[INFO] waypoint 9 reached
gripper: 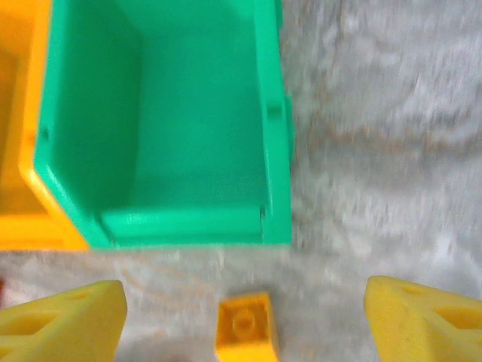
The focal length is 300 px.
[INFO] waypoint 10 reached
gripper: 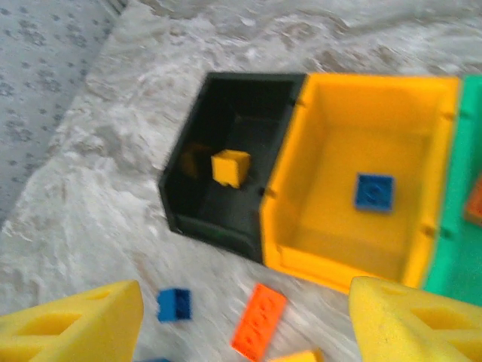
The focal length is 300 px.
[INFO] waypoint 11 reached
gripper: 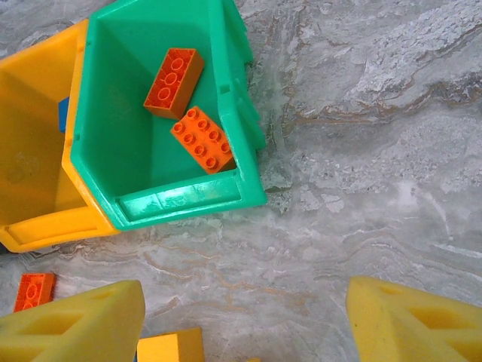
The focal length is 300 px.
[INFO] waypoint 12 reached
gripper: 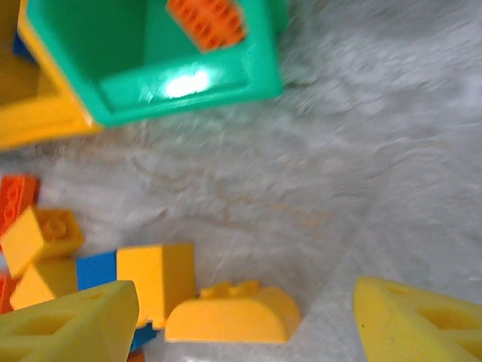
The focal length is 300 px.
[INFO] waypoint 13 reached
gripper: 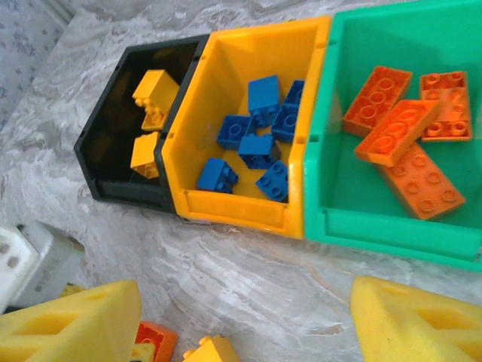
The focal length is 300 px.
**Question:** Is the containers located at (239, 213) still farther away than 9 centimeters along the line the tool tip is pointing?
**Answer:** Yes.

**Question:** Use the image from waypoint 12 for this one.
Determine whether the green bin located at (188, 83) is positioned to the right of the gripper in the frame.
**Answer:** No.

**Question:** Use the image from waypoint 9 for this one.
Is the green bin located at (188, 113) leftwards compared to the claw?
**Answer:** Yes.

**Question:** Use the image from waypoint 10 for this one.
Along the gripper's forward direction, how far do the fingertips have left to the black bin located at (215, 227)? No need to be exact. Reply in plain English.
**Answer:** The fingertips would come level with the black bin located at (215, 227) after a forward move of 18 centimeters.

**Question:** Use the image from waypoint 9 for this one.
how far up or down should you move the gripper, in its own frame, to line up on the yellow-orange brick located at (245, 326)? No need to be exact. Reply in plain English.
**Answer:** In end-effector coordinates, the vertical delta from the gripper's pointing axis to the yellow-orange brick located at (245, 326) is 7 centimeters down.

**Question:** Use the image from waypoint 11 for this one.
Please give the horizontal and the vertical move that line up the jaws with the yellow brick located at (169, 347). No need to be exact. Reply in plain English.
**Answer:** To line the gripper up with the yellow brick located at (169, 347), it should move 5 centimeters left and 10 centimeters down.

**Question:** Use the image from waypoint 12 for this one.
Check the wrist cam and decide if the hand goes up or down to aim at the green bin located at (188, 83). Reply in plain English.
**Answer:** Going by the hand-eye camera, the hand must shift toward the green bin located at (188, 83) up.

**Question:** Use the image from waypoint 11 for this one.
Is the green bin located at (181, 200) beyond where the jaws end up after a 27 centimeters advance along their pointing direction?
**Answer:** No.

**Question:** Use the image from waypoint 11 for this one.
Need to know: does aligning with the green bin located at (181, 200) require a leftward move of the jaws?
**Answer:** Yes.

